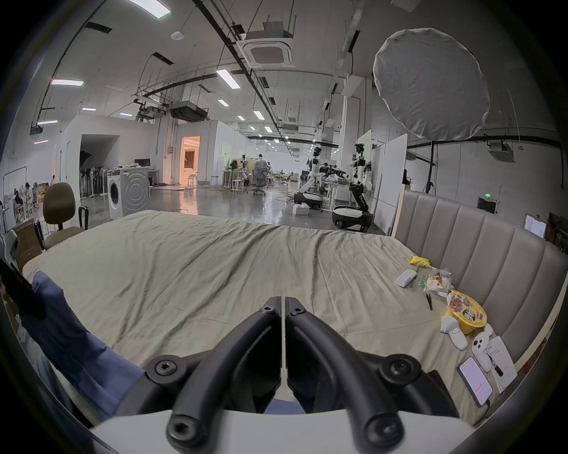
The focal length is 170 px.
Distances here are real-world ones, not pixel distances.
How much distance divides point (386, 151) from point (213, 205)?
4.025 metres

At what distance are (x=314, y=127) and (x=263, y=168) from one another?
371.9 cm

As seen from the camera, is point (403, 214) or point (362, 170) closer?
point (403, 214)

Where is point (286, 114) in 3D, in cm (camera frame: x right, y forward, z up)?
(9.5, 669.8, 522.9)

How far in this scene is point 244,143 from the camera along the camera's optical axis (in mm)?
6963

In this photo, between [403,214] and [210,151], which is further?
[210,151]

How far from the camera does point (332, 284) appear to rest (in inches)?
20.05

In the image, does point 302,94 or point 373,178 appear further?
point 302,94

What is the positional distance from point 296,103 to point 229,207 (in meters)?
5.871

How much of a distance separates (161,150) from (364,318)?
8301 millimetres

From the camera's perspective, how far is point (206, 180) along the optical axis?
21.429 ft

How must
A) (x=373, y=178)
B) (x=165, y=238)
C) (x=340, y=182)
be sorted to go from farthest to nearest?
(x=340, y=182) → (x=373, y=178) → (x=165, y=238)

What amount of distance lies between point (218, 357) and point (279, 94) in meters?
8.218

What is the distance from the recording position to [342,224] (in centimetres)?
277.5

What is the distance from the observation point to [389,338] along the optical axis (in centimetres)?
29.7

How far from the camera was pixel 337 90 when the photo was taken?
4.959 metres

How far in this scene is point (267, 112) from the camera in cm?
648.8

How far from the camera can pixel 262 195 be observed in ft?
17.970

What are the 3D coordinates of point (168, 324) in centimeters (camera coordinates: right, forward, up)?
(-25.8, 27.3, -21.6)

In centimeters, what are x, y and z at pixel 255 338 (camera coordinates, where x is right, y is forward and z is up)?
(-1.3, 6.6, -5.2)

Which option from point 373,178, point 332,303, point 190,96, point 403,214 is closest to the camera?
point 332,303

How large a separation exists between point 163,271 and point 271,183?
632.6cm

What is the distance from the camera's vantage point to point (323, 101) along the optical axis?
225.41 inches
